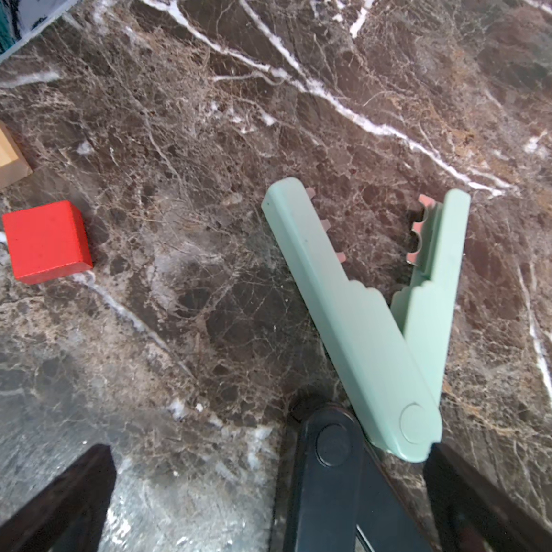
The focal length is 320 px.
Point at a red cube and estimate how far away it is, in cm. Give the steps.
Pixel: (47, 240)
Edge pixels: (38, 206), (55, 278)
Span in the image = sqrt((55 - 38)**2 + (278 - 206)**2) = 74 px
Physical span ~ 3.3 cm
Distance from the camera = focal length * physical span / span in the image = 320 * 3.3 / 74 = 14.3 cm
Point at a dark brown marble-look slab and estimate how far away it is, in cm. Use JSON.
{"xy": [164, 323], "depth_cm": 16.5}
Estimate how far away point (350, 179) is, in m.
0.201
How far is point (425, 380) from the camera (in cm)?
15.6
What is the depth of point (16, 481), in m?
0.142
